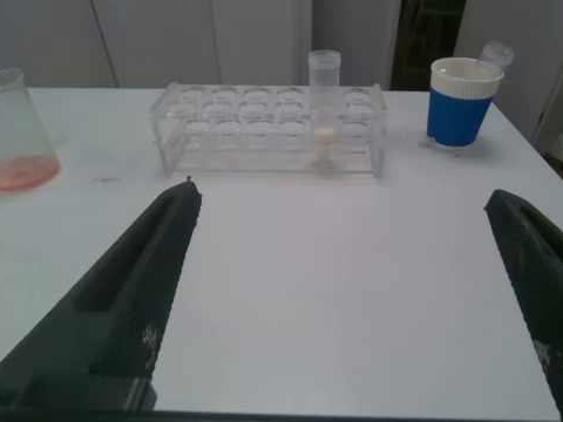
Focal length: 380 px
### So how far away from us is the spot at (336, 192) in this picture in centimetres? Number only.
38.9

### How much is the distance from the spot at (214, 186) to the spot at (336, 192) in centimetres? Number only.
12.7

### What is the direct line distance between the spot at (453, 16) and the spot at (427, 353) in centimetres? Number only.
272.9

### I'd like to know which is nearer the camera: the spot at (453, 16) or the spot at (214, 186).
spot at (214, 186)

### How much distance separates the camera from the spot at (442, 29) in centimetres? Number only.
252.4

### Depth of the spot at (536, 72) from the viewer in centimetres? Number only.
136.2

